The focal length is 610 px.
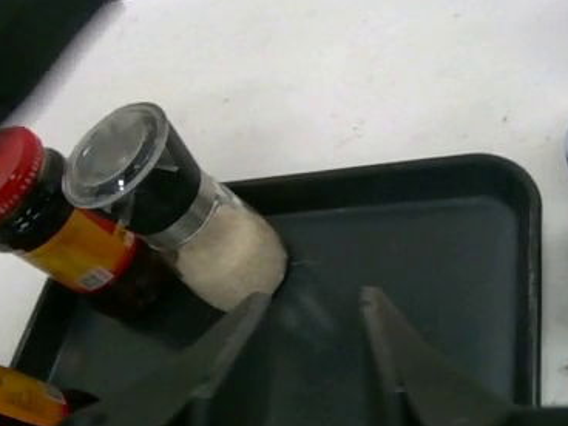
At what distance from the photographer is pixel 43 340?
436 millimetres

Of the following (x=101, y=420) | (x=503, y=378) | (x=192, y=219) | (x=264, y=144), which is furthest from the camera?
(x=264, y=144)

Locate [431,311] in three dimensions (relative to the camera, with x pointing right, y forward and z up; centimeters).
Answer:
(7.9, 32.0, -5.3)

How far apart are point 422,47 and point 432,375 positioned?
1.261 feet

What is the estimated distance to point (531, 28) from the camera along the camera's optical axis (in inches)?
15.53

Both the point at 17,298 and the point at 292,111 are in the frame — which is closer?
the point at 292,111

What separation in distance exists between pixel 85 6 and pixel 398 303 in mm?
214

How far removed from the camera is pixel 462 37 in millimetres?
420

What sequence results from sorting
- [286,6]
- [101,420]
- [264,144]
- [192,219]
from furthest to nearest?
1. [286,6]
2. [264,144]
3. [192,219]
4. [101,420]

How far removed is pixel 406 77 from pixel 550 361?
0.739 ft

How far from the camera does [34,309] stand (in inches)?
17.43

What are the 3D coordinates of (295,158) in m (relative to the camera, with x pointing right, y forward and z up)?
(0.009, 0.433, 0.039)

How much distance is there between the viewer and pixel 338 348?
13.20 inches

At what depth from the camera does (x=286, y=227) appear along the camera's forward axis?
402mm

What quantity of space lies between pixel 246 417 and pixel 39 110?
617 millimetres

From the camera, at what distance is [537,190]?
0.302 m

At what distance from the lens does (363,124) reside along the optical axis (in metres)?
0.420

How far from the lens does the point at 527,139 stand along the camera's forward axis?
0.350 metres

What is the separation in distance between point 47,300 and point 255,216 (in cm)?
18.1

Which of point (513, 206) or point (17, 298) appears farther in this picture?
point (17, 298)

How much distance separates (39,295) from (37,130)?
8.37 inches

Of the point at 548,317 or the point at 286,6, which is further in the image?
the point at 286,6

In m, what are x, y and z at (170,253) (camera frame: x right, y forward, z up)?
(-0.061, 0.335, -0.022)
